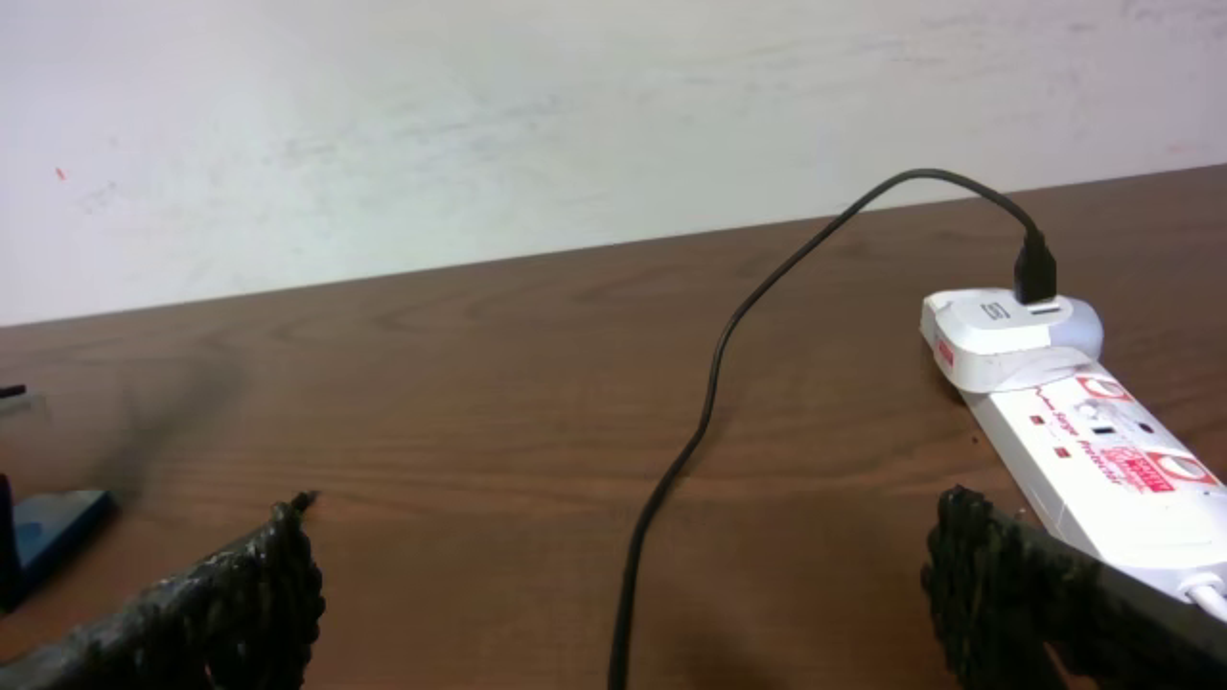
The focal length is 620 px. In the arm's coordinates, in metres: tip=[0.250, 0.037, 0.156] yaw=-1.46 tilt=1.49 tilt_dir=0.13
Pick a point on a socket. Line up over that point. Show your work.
Socket: at (1103, 441)
Where the gripper would land: below the image
Gap right in the image ≈ 0.195 m
Gap up in the image ≈ 0.151 m
Image right, in the arm's axes = (cos(yaw), sin(yaw)) = (cos(-1.46), sin(-1.46)) = (0.111, -0.994)
Image up, in the arm's axes = (-sin(yaw), cos(yaw)) = (0.994, 0.111)
Move = gap right · image right + gap up · image up = 0.195 · (0.111, -0.994) + 0.151 · (0.994, 0.111) = (0.172, -0.177) m
Goal = tip + move = (0.250, 0.037) + (0.172, -0.177) = (0.422, -0.140) m
Distance to move = √(0.172² + (-0.177)²) = 0.247 m
Lined up already (within 0.02 m)? 0.247 ≥ 0.02, so no
